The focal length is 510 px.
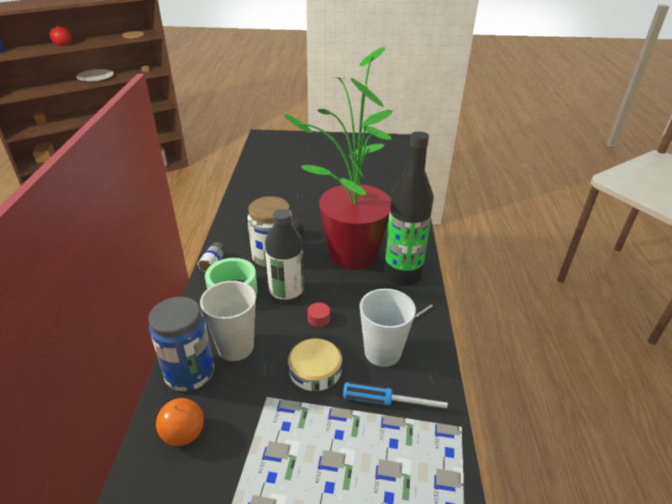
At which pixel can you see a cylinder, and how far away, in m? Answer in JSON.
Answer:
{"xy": [318, 314], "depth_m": 0.898}

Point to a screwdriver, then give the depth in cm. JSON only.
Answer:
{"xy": [382, 396], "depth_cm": 76.3}

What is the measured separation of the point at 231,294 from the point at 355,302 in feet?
0.793

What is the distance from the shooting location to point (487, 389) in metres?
1.590

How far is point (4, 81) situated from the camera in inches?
86.57

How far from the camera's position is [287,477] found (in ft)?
2.244

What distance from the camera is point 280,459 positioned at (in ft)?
2.309

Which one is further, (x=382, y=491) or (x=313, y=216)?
(x=313, y=216)

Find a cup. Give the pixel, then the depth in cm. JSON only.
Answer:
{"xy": [233, 328], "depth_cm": 78.2}

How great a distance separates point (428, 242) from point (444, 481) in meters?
0.543

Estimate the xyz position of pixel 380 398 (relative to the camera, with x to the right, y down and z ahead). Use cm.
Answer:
(6.8, 22.1, 76.3)

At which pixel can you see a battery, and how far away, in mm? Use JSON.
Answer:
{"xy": [212, 256], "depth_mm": 1010}

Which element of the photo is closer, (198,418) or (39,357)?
(198,418)

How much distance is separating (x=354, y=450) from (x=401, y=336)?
182 mm

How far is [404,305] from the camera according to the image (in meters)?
0.824

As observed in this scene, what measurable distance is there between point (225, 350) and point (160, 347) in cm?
12.1

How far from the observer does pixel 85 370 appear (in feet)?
3.931

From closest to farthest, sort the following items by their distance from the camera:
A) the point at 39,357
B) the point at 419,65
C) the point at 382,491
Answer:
the point at 382,491 < the point at 39,357 < the point at 419,65

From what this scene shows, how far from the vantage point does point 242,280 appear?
3.282 feet

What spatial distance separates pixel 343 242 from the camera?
38.52 inches

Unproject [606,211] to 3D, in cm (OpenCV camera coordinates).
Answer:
(128.7, -19.4, 241.2)
